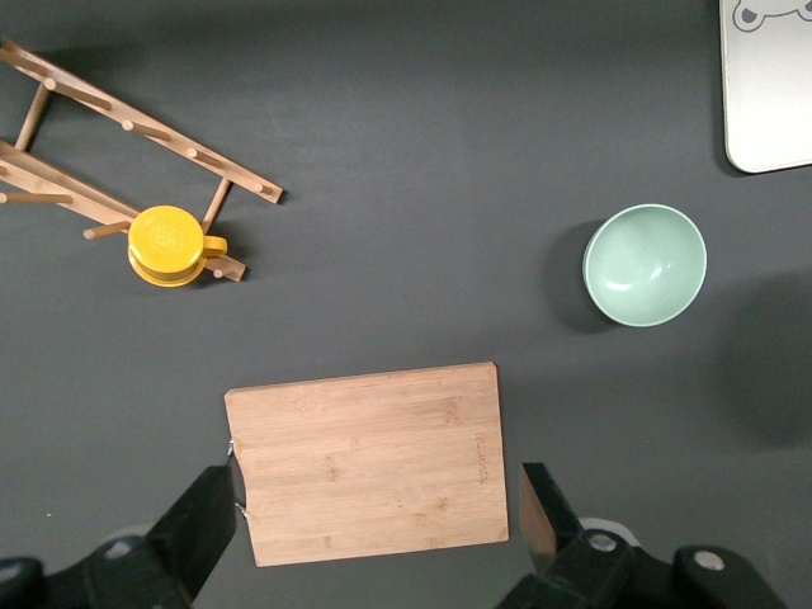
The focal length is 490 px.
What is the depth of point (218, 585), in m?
0.650
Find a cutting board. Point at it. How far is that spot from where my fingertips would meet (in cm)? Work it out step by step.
Where the fingertips would meet: at (379, 495), depth ≈ 16.4 cm
Cutting board: at (373, 463), depth ≈ 61.3 cm
Ahead = object depth - fingertip depth = 61.3 - 16.4 = 44.9 cm
Right of the fingertips ≈ -3.5 cm
Down from the fingertips ≈ 13.0 cm
Distance = √(ahead² + right² + down²) = √(44.9² + (-3.5)² + 13.0²) = 46.9 cm
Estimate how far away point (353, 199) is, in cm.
57.2
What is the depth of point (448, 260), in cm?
58.5
